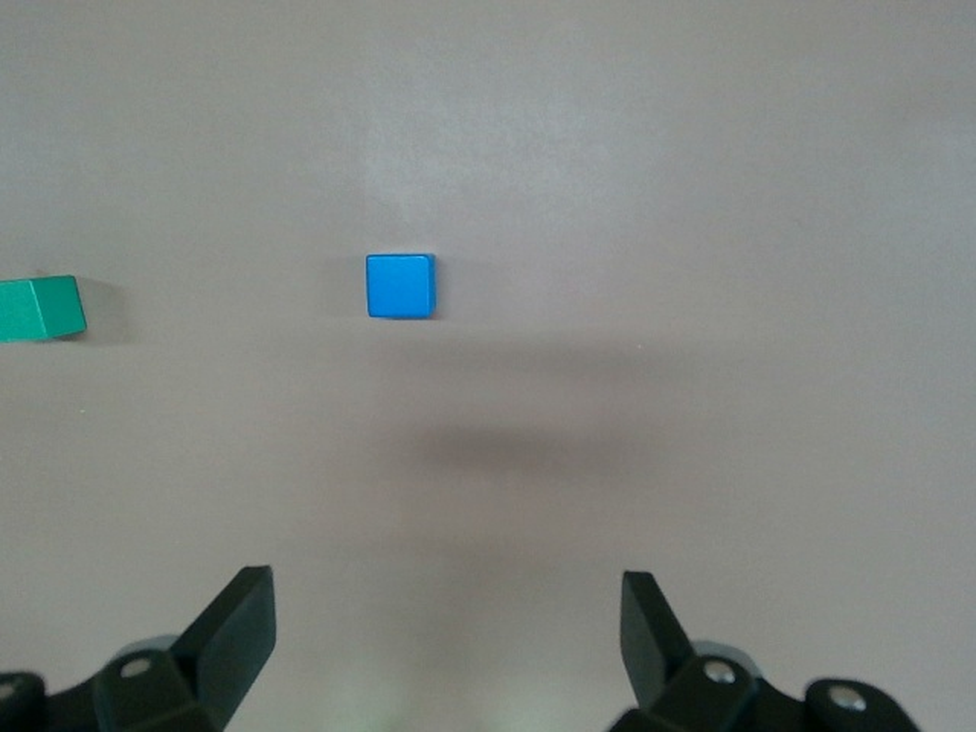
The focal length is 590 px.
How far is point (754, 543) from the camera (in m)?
0.56
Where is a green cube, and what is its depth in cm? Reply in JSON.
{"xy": [40, 310], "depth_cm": 48.1}
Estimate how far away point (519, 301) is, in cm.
51.6
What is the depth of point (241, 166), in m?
0.50
